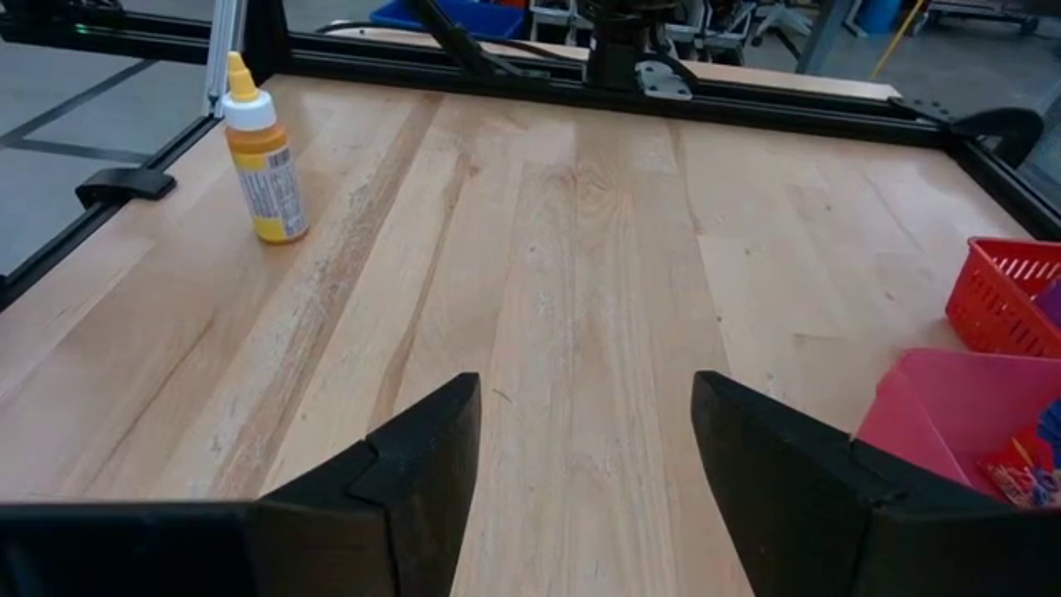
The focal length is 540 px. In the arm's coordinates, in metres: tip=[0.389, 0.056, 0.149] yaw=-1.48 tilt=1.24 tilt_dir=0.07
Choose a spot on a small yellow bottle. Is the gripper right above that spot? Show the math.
Small yellow bottle: at (256, 135)
Where the gripper would land: below the picture
Error right in the picture ~ -0.171 m
Error up in the picture ~ 0.233 m
Picture right, in the arm's axes = (cos(yaw), sin(yaw)) = (cos(-1.48), sin(-1.48)) = (0.091, -0.996)
Picture up, in the arm's axes = (-sin(yaw), cos(yaw)) = (0.996, 0.091)
Move = error right * picture right + error up * picture up = -0.171 * (0.091, -0.996) + 0.233 * (0.996, 0.091) = (0.217, 0.192) m
New position = tip + move = (0.389, 0.056) + (0.217, 0.192) = (0.606, 0.248) m
Length of the move = sqrt(0.217**2 + 0.192**2) = 0.290 m
Lined up (within 0.02 m)? 0.290 >= 0.02, so no
